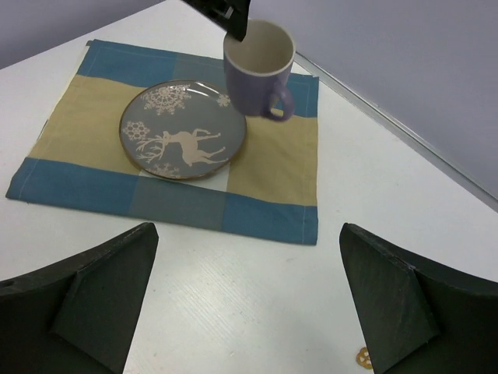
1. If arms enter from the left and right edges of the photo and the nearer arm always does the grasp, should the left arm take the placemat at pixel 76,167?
yes
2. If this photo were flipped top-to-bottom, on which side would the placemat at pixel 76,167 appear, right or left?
left
